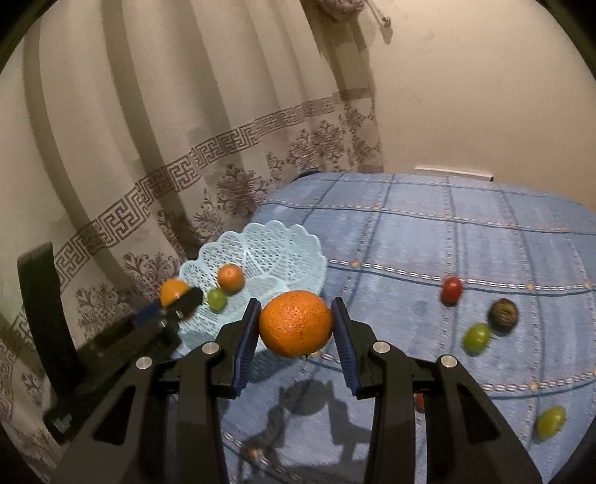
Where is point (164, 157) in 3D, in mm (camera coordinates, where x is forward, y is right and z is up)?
(289, -201, 135)

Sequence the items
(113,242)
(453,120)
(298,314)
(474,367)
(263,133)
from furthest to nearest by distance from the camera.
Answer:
1. (453,120)
2. (263,133)
3. (113,242)
4. (474,367)
5. (298,314)

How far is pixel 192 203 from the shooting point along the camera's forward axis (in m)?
0.34

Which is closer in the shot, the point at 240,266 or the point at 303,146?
the point at 240,266

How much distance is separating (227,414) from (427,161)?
114.7 centimetres

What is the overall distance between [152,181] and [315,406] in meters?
0.41

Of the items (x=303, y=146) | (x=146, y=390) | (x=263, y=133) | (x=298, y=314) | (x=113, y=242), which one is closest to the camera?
(x=146, y=390)

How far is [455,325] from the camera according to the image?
7.44 inches

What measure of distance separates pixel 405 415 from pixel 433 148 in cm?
111.2

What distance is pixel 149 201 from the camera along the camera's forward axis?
1.099 ft

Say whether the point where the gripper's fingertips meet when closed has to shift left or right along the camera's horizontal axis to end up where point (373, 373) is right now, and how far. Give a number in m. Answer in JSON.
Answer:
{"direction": "right", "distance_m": 0.024}

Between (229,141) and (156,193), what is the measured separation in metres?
0.18

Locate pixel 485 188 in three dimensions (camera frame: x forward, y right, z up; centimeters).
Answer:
(33.6, 38.2, 11.6)

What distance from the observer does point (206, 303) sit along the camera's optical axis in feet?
0.98

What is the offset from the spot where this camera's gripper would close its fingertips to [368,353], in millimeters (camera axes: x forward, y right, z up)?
(-58, 24, -1)

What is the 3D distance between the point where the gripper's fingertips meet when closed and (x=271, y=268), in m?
0.20

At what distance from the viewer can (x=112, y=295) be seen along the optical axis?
11.70 inches

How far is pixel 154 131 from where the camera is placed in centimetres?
26.4

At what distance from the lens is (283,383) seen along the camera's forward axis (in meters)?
0.20

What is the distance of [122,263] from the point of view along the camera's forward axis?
0.26 m

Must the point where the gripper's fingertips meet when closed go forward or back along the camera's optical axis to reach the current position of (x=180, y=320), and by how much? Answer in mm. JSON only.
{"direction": "forward", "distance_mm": 20}

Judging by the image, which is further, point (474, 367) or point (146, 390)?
point (474, 367)

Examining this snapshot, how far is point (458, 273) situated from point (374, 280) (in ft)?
0.37

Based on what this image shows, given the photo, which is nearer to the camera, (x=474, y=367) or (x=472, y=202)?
(x=474, y=367)

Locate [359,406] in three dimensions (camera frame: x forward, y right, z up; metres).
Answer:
(0.164, 0.057, -0.144)

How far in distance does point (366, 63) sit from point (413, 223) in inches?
35.35

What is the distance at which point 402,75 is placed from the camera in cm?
70.3
